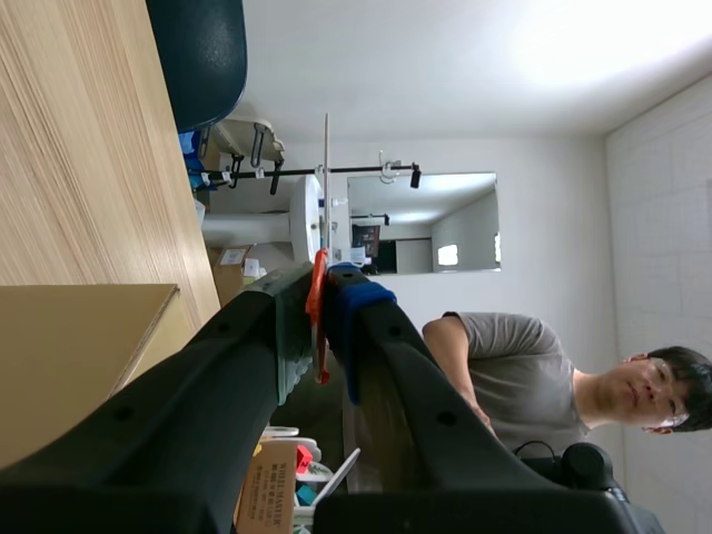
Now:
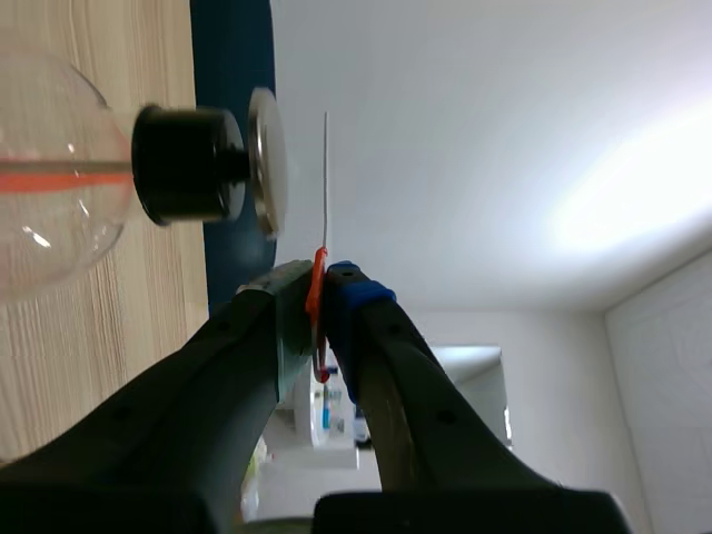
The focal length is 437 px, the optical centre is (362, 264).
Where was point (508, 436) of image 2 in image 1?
[497, 259]
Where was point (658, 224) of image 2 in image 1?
[685, 28]
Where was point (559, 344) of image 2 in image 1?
[553, 170]
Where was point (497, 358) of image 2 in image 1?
[492, 186]
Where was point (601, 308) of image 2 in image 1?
[602, 132]
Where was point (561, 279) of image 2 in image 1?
[565, 100]
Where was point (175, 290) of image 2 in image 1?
[129, 106]
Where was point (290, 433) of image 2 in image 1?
[289, 264]
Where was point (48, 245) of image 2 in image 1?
out of view
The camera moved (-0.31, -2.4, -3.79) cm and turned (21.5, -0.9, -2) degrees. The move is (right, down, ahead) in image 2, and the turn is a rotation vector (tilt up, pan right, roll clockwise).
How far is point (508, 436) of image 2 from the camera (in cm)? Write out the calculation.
In image 1: (497, 259)
Lens distortion: small
Without the rotation = (497, 259) rotated by (-21.5, 0.9, 2) degrees = (512, 436)
Parallax in x = 512 − 508 = 4 px, too small to triangulate
Depth by eye ≈ 239.9 cm
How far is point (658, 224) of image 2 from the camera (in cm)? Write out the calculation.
In image 1: (685, 28)
Lens distortion: small
Without the rotation = (685, 28) rotated by (-21.5, 0.9, 2) degrees = (664, 220)
Parallax in x = 664 − 658 = 6 px, too small to triangulate
Depth by eye ≈ 169.6 cm
